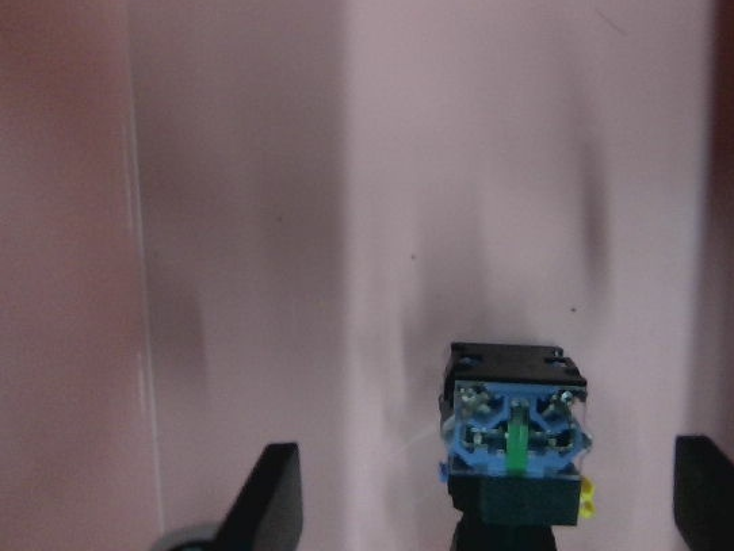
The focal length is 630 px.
<question>Figure out the distance from the fingertips to the button located at (x=516, y=436). I need it in mm.</question>
<answer>~14 millimeters</answer>
<question>which direction should the robot hand go, and how much, to face the pink bin located at (x=80, y=240) straight on
I need it in mm.</question>
<answer>95 millimeters left, then 56 millimeters up</answer>
